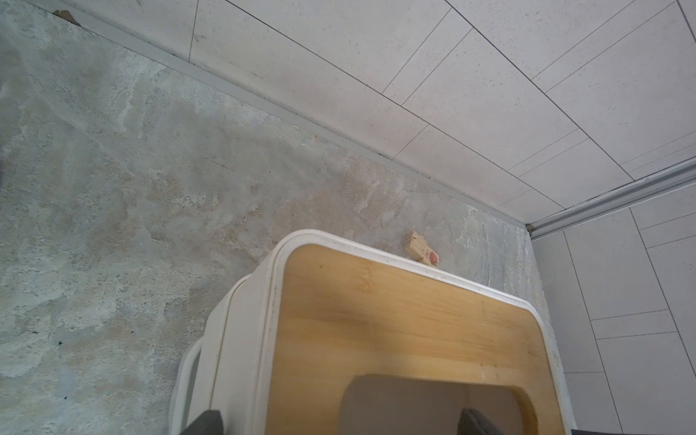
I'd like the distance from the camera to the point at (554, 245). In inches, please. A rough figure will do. The depth is 28 in.
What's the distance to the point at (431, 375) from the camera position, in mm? Close to 115 mm.
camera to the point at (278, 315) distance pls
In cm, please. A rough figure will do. Roughly 9 cm.
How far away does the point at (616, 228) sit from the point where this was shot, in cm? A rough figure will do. Its depth is about 62 cm.
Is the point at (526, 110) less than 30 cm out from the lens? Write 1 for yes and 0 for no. 0
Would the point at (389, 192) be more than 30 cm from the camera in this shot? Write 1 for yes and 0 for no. 1
